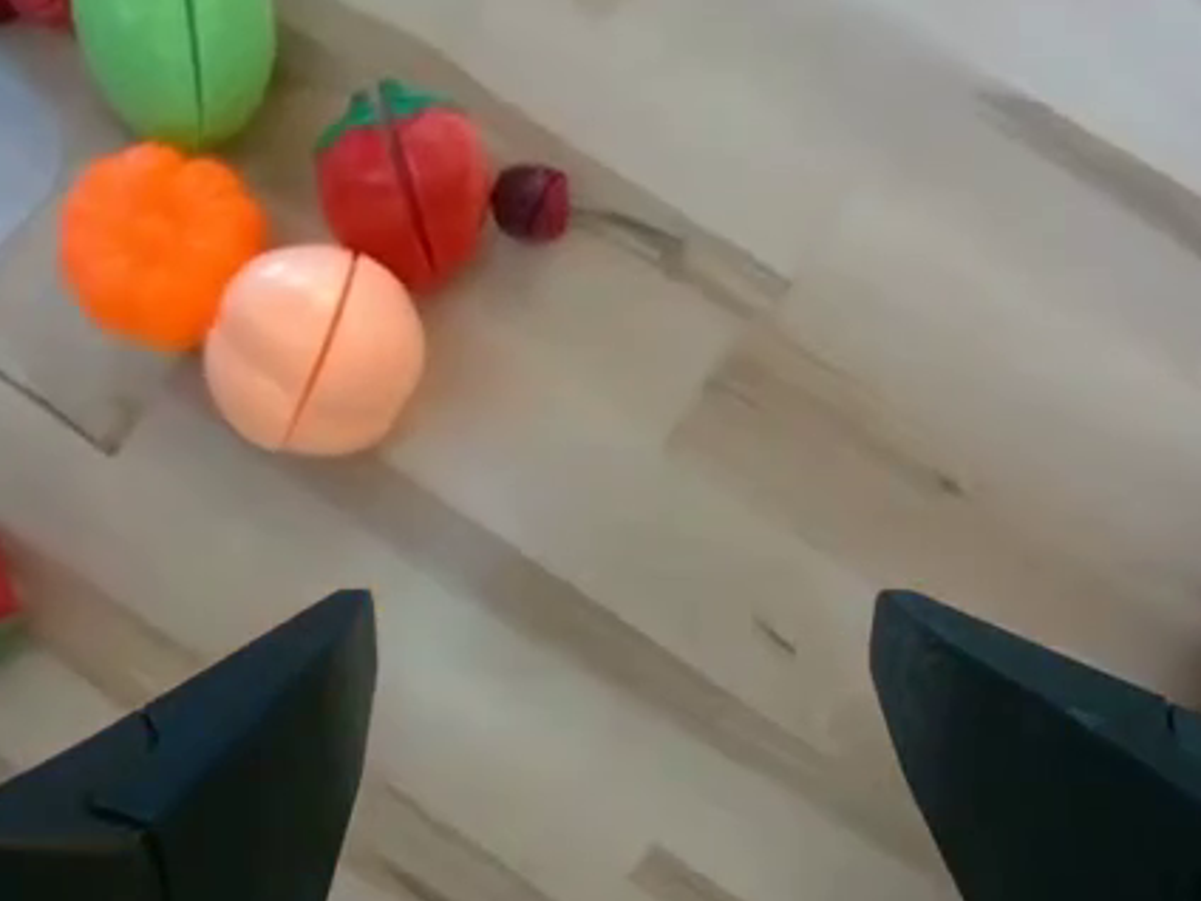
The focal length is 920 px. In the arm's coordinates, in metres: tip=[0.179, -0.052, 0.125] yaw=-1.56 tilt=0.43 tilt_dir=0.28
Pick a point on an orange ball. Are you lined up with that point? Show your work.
Orange ball: pixel (312, 352)
Spot straight below the gripper: (668, 571)
Offset right in the image ≈ -0.079 m
Offset up in the image ≈ 0.052 m
Image right, in the arm's axes = (cos(yaw), sin(yaw)) = (cos(-1.56), sin(-1.56)) = (0.011, -1.000)
Image up, in the arm's axes = (-sin(yaw), cos(yaw)) = (1.000, 0.011)
Move = offset right × image right + offset up × image up = -0.079 × (0.011, -1.000) + 0.052 × (1.000, 0.011) = (0.051, 0.080) m
New position = tip + move = (0.179, -0.052) + (0.051, 0.080) = (0.230, 0.028) m
Length of the move = √(0.051² + 0.080²) = 0.095 m
Lined up (within 0.02 m)? 0.095 ≥ 0.02, so no
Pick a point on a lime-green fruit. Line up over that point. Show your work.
Lime-green fruit: pixel (174, 21)
Spot straight below the gripper: (668, 571)
Offset right in the image ≈ -0.118 m
Offset up in the image ≈ 0.134 m
Image right, in the arm's axes = (cos(yaw), sin(yaw)) = (cos(-1.56), sin(-1.56)) = (0.011, -1.000)
Image up, in the arm's axes = (-sin(yaw), cos(yaw)) = (1.000, 0.011)
Move = offset right × image right + offset up × image up = -0.118 × (0.011, -1.000) + 0.134 × (1.000, 0.011) = (0.133, 0.119) m
New position = tip + move = (0.179, -0.052) + (0.133, 0.119) = (0.312, 0.067) m
Length of the move = √(0.133² + 0.119²) = 0.178 m
Already lined up (within 0.02 m)? 0.178 ≥ 0.02, so no
